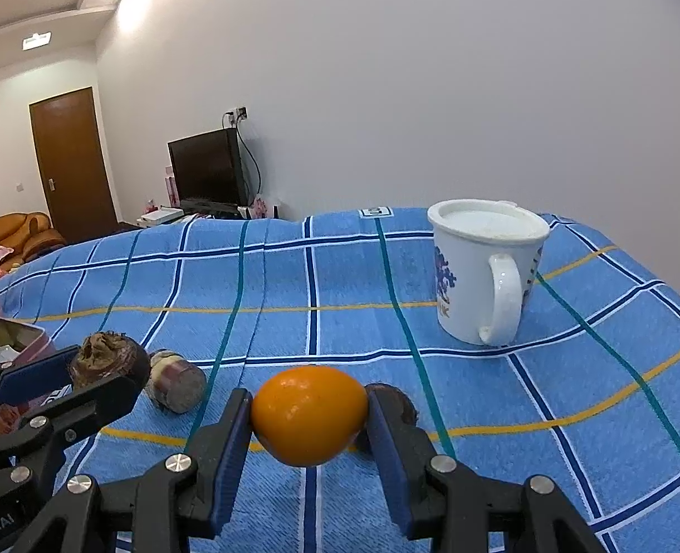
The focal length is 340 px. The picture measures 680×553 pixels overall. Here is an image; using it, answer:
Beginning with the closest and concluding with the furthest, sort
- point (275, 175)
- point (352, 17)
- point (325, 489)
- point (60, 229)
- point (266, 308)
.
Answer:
point (325, 489) < point (266, 308) < point (352, 17) < point (275, 175) < point (60, 229)

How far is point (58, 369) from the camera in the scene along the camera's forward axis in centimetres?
12.1

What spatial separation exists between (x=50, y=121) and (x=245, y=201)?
3.380 m

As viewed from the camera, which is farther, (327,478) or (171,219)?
(171,219)

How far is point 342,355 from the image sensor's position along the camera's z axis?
24.9cm

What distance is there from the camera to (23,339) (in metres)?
0.247

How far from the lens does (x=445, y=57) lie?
3.197 feet

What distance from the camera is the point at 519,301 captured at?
0.197m

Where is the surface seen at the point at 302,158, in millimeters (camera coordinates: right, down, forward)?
(-171, -564, 1560)

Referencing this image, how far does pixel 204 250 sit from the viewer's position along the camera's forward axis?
1.210 ft

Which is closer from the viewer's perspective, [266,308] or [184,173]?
[266,308]

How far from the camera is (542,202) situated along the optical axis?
0.971 metres

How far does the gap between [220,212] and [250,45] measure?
3.179 feet

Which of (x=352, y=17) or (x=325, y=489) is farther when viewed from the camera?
(x=352, y=17)

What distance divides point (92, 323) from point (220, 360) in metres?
0.190

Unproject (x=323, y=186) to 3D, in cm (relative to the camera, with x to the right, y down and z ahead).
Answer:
(-6.9, -41.6, 154.4)

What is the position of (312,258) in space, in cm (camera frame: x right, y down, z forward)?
(-2.8, -1.9, 35.1)

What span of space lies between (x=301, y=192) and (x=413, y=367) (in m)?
1.510

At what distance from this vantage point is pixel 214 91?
1.755m

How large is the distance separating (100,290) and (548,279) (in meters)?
0.501

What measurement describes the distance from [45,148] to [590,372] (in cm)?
471.1

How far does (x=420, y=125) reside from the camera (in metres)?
1.152

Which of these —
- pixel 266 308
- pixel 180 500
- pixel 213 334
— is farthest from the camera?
pixel 266 308
